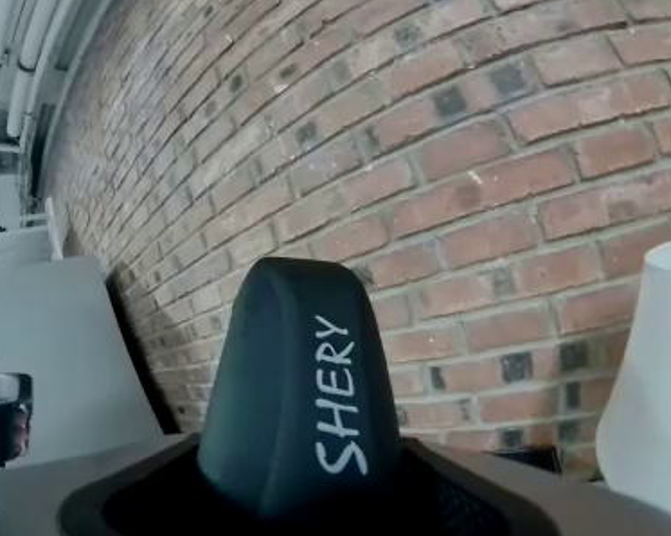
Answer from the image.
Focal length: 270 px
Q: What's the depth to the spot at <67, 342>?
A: 55.8 centimeters.
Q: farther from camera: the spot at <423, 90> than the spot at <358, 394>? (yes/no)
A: Yes.
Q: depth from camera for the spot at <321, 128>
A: 40.4 centimeters.
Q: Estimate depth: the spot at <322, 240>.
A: 42.8 centimeters.
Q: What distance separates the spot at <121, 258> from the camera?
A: 76.9 centimeters.
